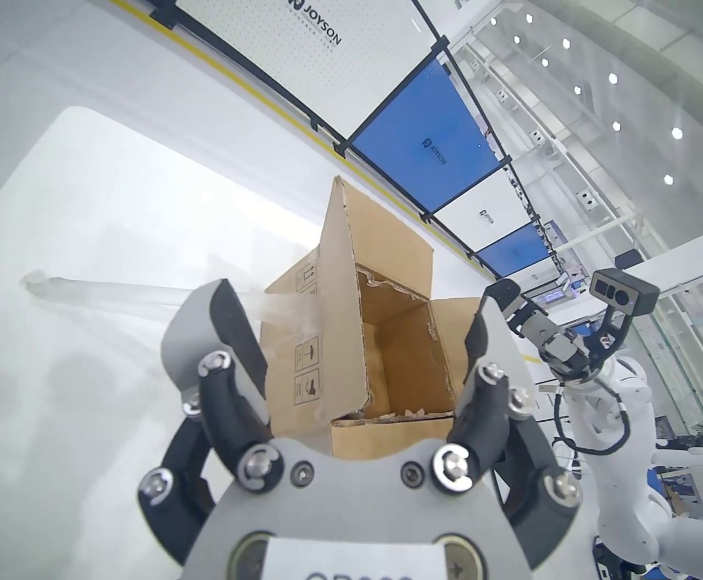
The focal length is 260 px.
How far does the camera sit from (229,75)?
171.1 cm

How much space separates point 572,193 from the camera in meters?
5.786

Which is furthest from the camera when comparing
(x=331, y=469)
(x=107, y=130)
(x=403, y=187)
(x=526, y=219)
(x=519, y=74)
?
(x=519, y=74)

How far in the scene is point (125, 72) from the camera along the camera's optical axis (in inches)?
45.37

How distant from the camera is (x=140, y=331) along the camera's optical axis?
0.314 m

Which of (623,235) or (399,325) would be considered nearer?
(399,325)

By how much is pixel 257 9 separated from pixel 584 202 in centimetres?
719.9

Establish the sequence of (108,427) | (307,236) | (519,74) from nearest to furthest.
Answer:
(108,427) < (307,236) < (519,74)

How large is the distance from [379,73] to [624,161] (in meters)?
6.702

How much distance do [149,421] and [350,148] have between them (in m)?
2.622

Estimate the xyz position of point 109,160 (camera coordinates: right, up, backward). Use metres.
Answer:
(-0.371, 0.192, -0.364)

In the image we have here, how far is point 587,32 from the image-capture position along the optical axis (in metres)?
4.604

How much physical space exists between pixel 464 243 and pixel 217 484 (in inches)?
162.42

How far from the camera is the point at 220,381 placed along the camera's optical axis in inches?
2.89

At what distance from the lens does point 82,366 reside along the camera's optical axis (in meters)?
0.262

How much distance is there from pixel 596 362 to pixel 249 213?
2.033ft

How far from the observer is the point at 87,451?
0.237m

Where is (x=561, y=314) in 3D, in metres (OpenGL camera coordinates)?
(4.869, -0.602, -6.170)

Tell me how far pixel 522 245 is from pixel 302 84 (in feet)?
12.599

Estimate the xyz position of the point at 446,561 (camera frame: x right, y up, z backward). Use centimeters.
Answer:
(1.7, -5.4, -4.8)

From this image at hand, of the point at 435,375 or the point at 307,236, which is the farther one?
the point at 307,236

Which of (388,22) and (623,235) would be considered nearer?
(388,22)

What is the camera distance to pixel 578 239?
19.175 feet
